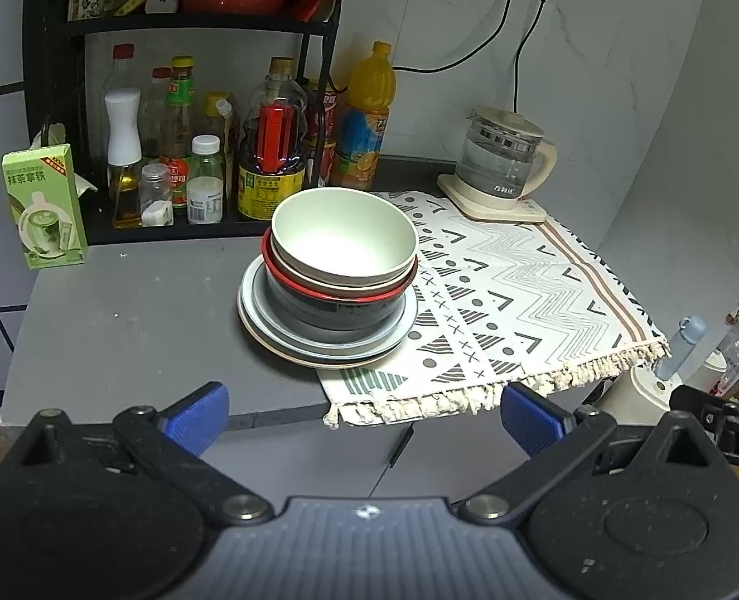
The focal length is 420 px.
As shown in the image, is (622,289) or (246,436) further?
(622,289)

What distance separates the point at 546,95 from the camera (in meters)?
0.819

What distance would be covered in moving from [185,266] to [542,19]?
835 millimetres

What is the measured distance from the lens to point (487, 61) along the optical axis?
718 millimetres

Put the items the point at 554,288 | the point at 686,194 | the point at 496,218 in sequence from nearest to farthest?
1. the point at 554,288
2. the point at 496,218
3. the point at 686,194

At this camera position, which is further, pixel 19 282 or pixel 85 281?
pixel 19 282

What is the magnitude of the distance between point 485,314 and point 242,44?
560 mm

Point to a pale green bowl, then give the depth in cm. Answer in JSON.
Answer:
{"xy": [343, 240], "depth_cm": 46.9}

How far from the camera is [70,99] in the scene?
1.547 feet

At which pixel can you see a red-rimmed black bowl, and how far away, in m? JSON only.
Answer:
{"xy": [337, 306], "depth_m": 0.380}

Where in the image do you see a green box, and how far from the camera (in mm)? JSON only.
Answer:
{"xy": [44, 207], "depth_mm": 387}

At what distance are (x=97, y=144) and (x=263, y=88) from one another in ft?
1.109

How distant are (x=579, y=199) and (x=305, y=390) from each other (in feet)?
3.475

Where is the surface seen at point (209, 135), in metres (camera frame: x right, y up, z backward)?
(-0.221, 0.227, -0.514)

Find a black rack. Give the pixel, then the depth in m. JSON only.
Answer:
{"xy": [58, 24], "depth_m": 0.317}

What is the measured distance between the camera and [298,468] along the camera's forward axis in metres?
0.509

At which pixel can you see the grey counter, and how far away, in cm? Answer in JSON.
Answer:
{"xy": [136, 315], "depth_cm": 42.7}

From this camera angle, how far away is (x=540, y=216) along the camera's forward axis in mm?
809

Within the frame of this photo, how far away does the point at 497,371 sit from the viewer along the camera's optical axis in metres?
0.480

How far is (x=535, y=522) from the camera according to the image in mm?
55

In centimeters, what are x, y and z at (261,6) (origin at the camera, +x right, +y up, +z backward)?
(-13.5, 36.6, -41.3)

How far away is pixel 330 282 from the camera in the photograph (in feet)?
1.200
